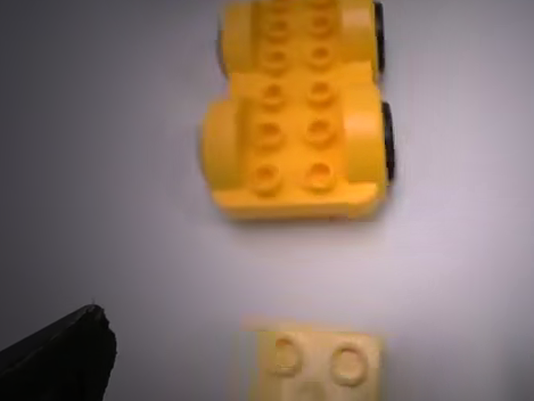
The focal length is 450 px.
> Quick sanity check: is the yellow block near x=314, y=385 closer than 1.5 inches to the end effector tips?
yep
